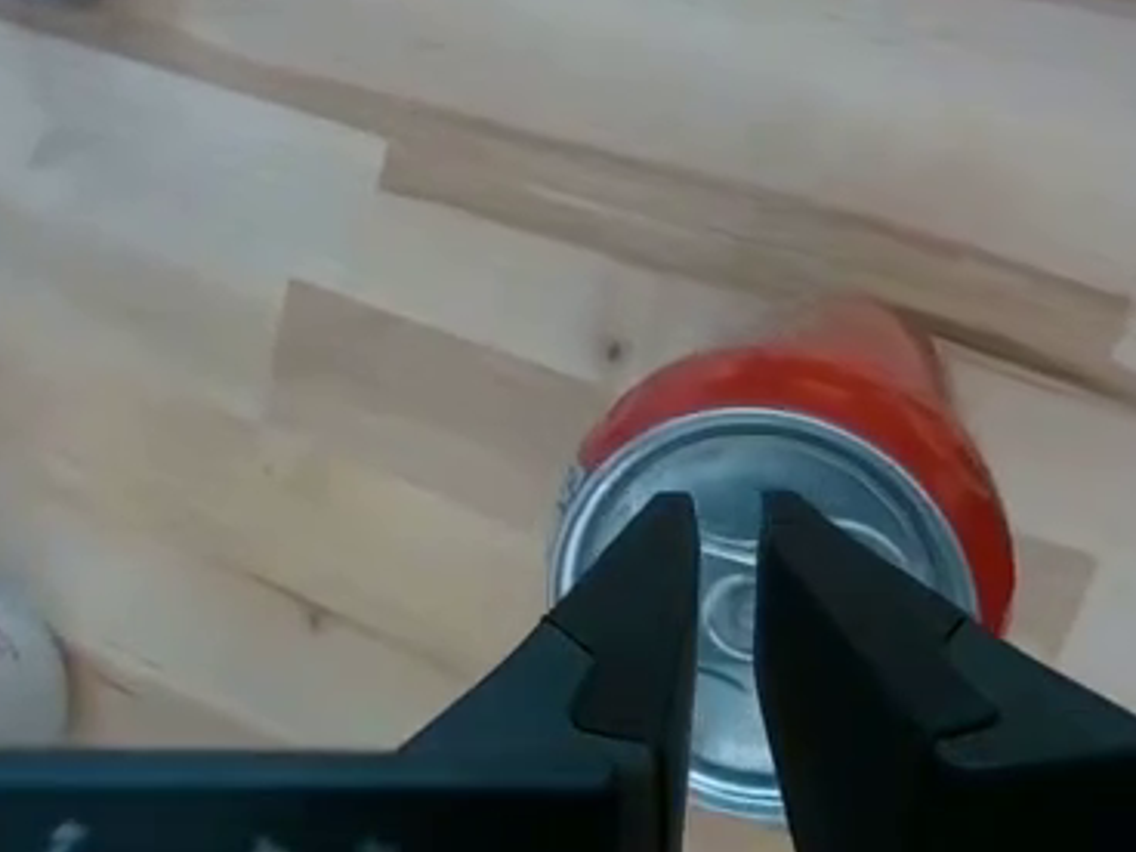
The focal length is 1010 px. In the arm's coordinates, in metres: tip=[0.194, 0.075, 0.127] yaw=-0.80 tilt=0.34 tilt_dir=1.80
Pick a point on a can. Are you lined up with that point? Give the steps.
Can: at (804, 412)
Spot straight below the gripper: (858, 352)
Gap right in the picture ~ 0.004 m
Gap up in the picture ~ 0.013 m (measured parallel to the ground, though from here the point appears below the landing spot)
Picture right, in the arm's axes = (cos(yaw), sin(yaw)) = (cos(-0.80), sin(-0.80)) = (0.697, -0.717)
Picture up, in the arm's axes = (-sin(yaw), cos(yaw)) = (0.717, 0.697)
Move = gap right * picture right + gap up * picture up = 0.004 * (0.697, -0.717) + 0.013 * (0.717, 0.697) = (0.012, 0.006) m
New position = tip + move = (0.194, 0.075) + (0.012, 0.006) = (0.206, 0.081) m
Length of the move = sqrt(0.012**2 + 0.006**2) = 0.013 m
Lined up (within 0.02 m)? 0.013 < 0.02, so yes
